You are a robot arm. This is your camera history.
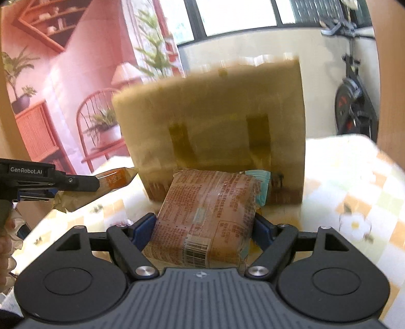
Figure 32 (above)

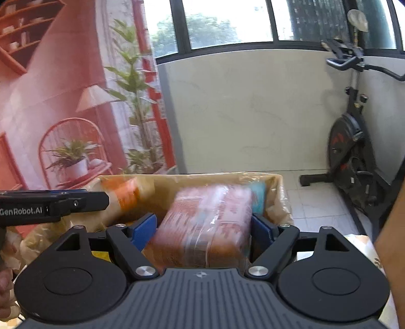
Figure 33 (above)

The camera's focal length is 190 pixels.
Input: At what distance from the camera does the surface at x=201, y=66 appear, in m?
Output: Approx. 1.316 meters.
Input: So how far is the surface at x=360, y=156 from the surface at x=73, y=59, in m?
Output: Approx. 1.664 meters.
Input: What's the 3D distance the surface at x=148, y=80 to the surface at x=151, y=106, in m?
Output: Approx. 0.187 meters.
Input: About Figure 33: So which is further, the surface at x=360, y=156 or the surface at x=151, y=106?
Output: The surface at x=151, y=106.
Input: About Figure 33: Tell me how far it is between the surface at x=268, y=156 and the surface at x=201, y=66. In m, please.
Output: Approx. 0.888 meters.
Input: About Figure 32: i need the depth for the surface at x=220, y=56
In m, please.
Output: Approx. 1.458 meters.
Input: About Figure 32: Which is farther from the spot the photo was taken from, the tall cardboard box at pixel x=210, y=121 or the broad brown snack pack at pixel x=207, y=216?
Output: The tall cardboard box.
